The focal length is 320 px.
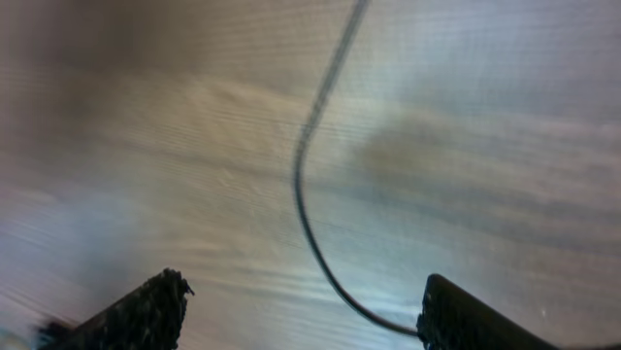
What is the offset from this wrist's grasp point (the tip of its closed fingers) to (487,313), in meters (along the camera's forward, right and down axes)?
(-0.027, 0.039, -0.004)

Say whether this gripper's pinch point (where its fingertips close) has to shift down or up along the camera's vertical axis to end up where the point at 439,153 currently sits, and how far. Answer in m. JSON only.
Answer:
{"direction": "up", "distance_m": 0.051}

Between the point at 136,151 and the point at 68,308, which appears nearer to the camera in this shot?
the point at 136,151

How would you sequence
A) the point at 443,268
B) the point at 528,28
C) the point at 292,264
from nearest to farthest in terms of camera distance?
the point at 528,28 < the point at 443,268 < the point at 292,264

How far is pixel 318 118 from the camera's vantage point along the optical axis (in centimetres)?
26.5

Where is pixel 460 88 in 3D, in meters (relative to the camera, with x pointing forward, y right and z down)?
(0.225, 0.110, -0.061)

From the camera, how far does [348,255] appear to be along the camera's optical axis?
0.923ft

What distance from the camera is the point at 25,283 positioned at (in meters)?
0.461

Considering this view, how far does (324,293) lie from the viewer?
29.8 cm

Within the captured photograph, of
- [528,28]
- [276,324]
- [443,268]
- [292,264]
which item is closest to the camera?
[528,28]

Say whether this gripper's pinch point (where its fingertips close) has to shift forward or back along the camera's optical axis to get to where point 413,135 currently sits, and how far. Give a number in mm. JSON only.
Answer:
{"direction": "forward", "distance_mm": 148}

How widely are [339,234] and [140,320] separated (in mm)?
223

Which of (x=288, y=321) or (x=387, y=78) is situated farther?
(x=288, y=321)

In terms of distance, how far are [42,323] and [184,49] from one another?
1.558 ft

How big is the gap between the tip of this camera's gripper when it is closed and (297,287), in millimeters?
225

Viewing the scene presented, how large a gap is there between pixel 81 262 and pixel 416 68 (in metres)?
0.458

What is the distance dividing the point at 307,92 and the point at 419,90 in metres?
0.089

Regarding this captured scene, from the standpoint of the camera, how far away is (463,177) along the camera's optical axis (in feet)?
0.777

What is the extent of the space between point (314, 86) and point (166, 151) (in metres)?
0.173

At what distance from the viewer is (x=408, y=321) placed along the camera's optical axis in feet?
0.901

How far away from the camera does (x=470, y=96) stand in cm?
22.4

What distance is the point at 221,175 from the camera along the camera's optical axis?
0.309 metres

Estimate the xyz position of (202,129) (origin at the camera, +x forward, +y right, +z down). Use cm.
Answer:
(30.5, -10.2, -4.3)

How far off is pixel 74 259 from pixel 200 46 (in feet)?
1.100

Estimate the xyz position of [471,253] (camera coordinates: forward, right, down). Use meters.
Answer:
(0.246, 0.128, 0.062)

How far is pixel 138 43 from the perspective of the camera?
12.21 inches
